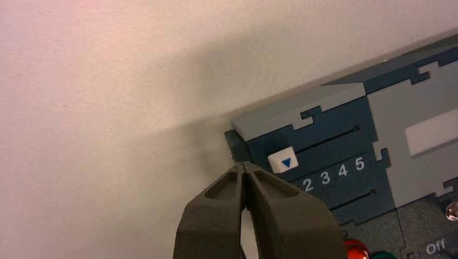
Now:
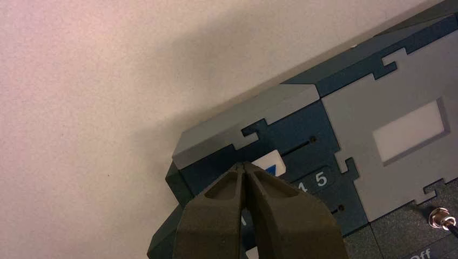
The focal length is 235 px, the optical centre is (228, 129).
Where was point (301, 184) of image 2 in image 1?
[343, 166]
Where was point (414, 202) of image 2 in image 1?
[435, 194]
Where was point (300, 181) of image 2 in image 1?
[342, 163]
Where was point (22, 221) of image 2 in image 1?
[70, 186]
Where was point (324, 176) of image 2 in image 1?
[362, 161]
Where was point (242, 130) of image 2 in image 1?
[301, 113]
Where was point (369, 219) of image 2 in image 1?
[396, 205]
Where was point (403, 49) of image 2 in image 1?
[436, 62]
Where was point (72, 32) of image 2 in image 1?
[145, 21]
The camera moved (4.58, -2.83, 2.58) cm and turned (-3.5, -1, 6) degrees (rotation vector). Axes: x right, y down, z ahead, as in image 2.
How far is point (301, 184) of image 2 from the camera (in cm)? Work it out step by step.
In image 1: (343, 166)
Lens distortion: small
With the camera's turn undone = (343, 166) rotated by (3.5, 1, -6) degrees = (350, 139)
Disparity in x = 350 − 301 = 49 px
Pixels from centre = 350 − 228 = 122 px
Depth = (focal length × move right − pixels from centre × move ahead) / disparity = (235 × 4.58 − 122 × 2.58) / 49 = (1076.3 − 314.76) / 49 = 761.54 / 49 = 15.5 cm
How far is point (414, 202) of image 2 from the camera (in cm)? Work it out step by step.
In image 1: (435, 194)
Lens distortion: small
With the camera's turn undone = (435, 194) rotated by (3.5, 1, -6) degrees = (445, 158)
Disparity in y = 158 − 202 = -44 px
Pixels from centre = 158 − 129 = 29 px
Depth = (focal length × move down − pixels from centre × move ahead) / disparity = (235 × (-2.83) − 29 × 2.58) / (-44) = (-665.05 − 74.82) / (-44) = -739.87 / (-44) = 16.8 cm
